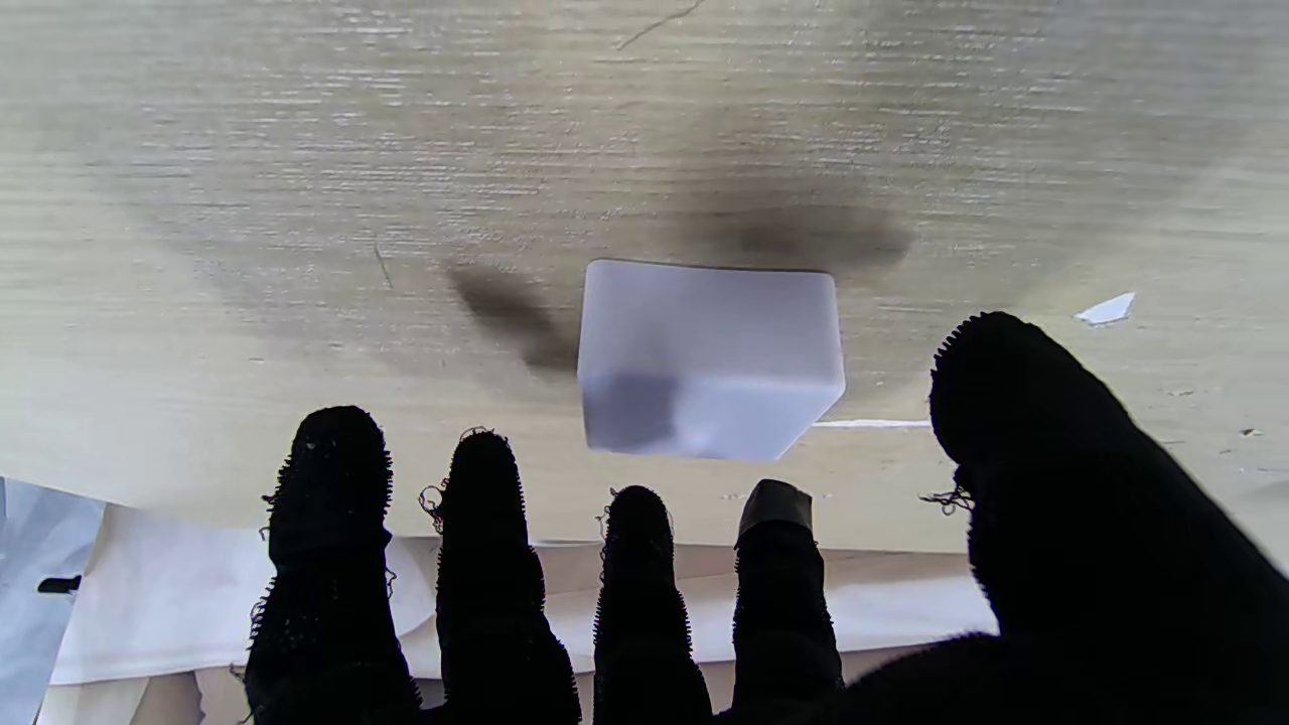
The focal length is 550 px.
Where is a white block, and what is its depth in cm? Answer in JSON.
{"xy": [709, 353], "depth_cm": 11.8}
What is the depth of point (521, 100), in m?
0.09
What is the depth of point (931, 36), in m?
0.08
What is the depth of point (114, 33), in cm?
8.0
